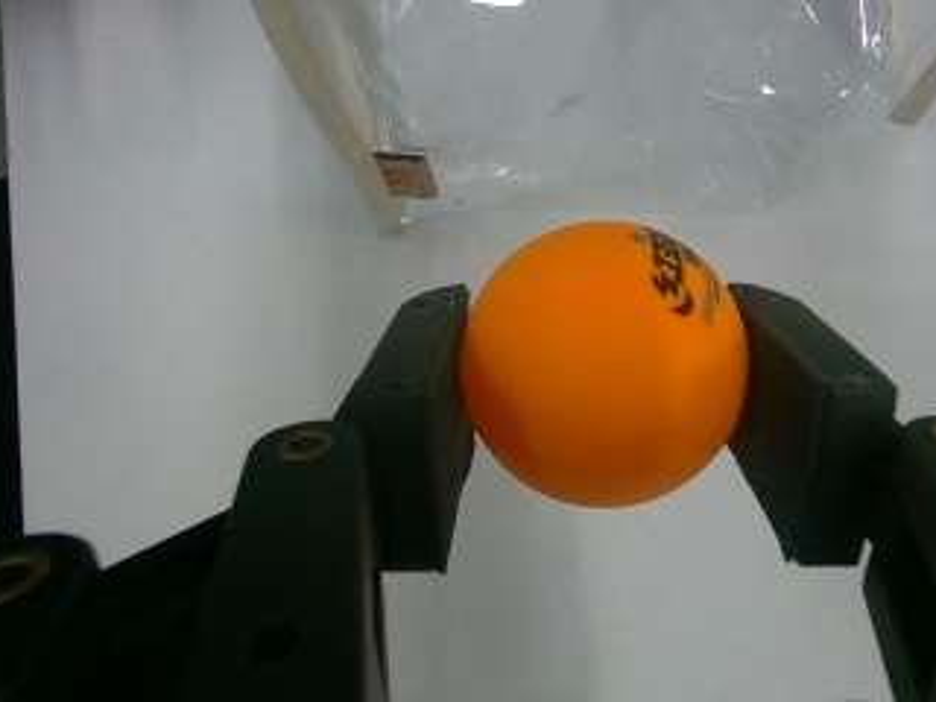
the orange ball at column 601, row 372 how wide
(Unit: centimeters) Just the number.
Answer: 4.1
